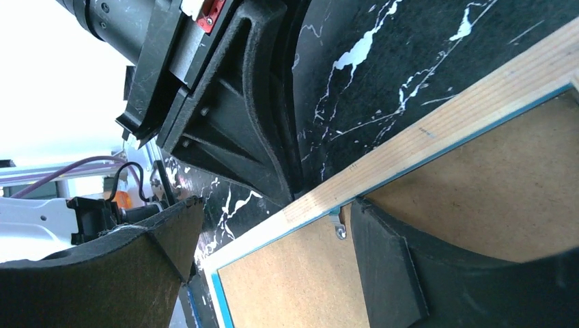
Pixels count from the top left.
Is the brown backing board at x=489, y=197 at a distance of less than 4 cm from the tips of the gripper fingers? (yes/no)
No
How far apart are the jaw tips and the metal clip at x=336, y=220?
About 1.7 in
